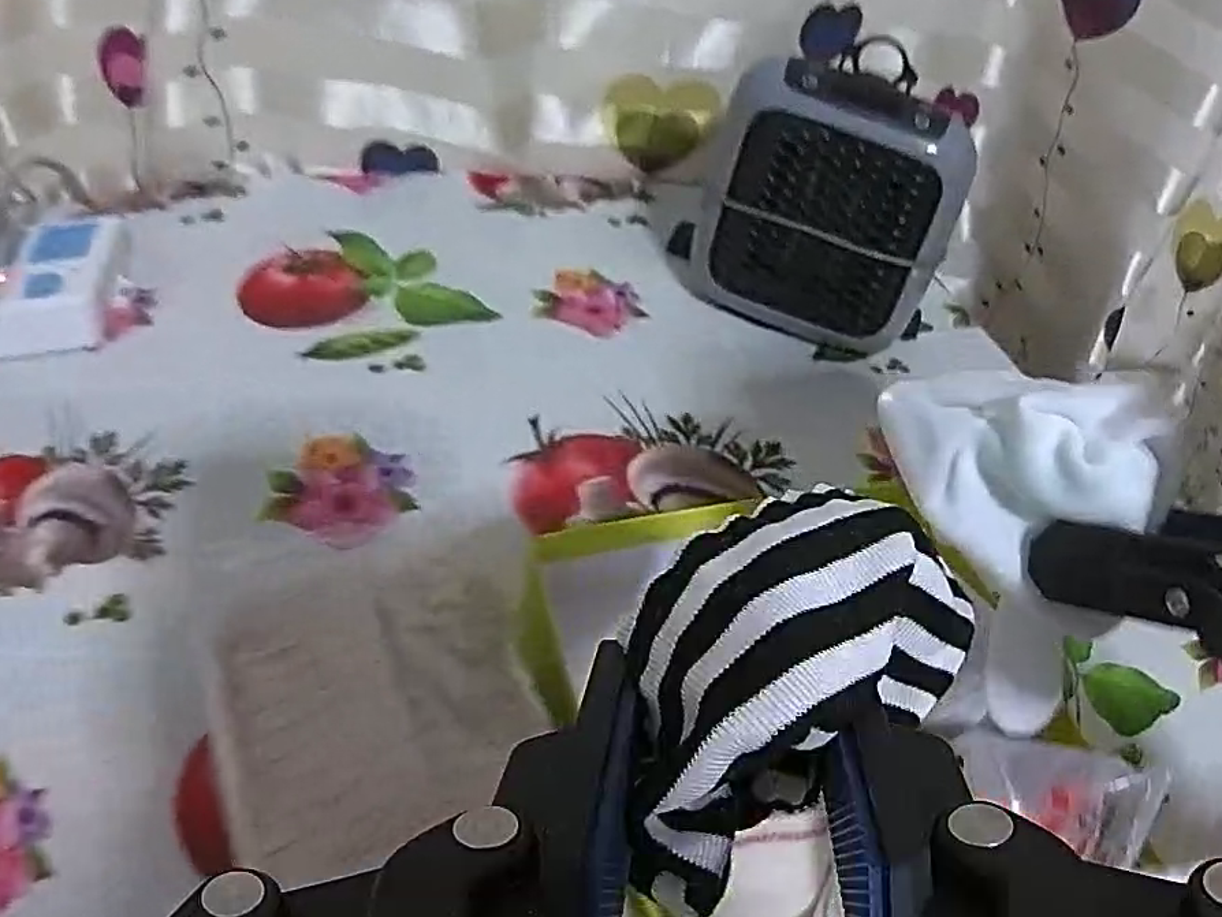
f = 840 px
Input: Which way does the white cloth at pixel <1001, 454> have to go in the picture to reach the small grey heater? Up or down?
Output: up
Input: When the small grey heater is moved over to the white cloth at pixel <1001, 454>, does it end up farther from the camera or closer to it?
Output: closer
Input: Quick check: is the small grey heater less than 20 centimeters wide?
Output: yes
